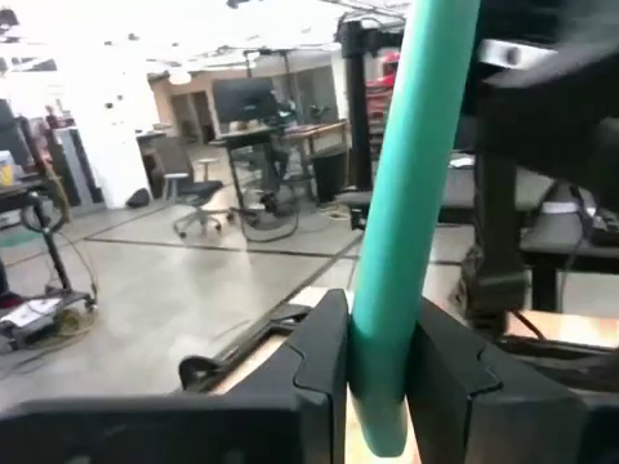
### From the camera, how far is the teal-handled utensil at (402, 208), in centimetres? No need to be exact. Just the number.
7

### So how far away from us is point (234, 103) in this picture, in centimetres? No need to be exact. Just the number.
421

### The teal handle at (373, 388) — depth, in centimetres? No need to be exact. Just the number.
8

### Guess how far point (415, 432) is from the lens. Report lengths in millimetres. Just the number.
83

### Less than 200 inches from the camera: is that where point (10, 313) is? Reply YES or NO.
YES

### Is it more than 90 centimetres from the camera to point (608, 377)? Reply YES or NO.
NO

